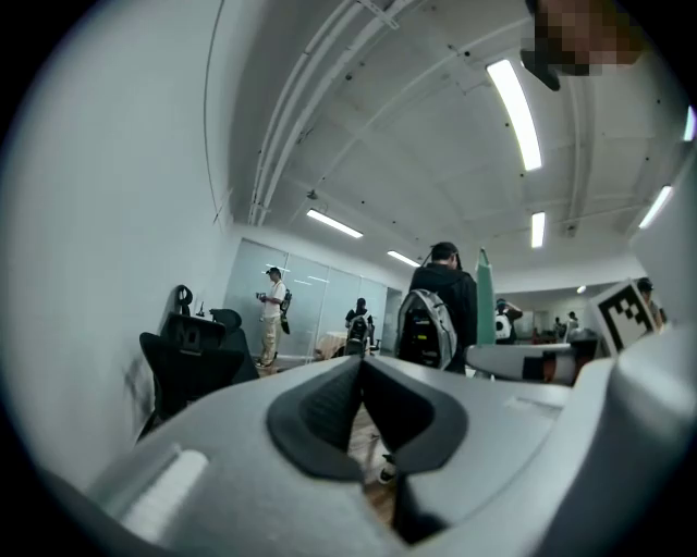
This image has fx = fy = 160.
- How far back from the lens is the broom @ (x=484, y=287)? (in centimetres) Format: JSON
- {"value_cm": 16.2}
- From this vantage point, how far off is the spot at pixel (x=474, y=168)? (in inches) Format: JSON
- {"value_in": 85.3}
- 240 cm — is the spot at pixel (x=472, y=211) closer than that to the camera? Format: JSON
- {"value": false}
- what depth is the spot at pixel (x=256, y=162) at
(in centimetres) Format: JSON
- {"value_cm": 218.1}
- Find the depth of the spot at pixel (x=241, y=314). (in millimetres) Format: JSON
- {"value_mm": 2800}
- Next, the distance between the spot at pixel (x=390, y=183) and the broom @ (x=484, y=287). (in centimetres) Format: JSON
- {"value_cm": 340.6}
